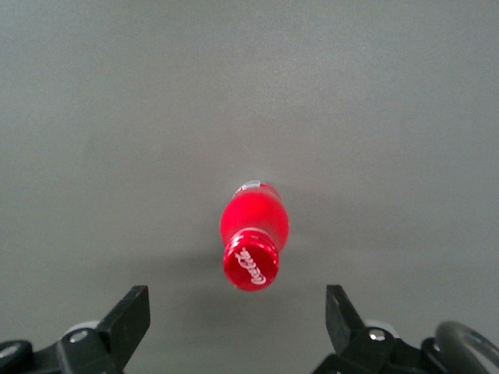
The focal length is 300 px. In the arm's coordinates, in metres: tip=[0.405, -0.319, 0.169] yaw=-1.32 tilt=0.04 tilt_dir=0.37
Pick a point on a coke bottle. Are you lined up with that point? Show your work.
Coke bottle: at (253, 234)
Going straight down, the gripper lands at: (245, 222)
Error right in the image ≈ 0.010 m
Error up in the image ≈ 0.031 m, after correcting for the viewing angle (in raw pixels, the point is below the landing spot)
Image right, in the arm's axes = (cos(yaw), sin(yaw)) = (cos(-1.32), sin(-1.32)) = (0.248, -0.969)
Image up, in the arm's axes = (-sin(yaw), cos(yaw)) = (0.969, 0.248)
Move = error right × image right + error up × image up = 0.010 × (0.248, -0.969) + 0.031 × (0.969, 0.248) = (0.033, -0.002) m
Target = tip + move = (0.405, -0.319) + (0.033, -0.002) = (0.438, -0.321) m
Distance to move = √(0.033² + (-0.002)²) = 0.033 m
Lined up (within 0.02 m)? 0.033 ≥ 0.02, so no
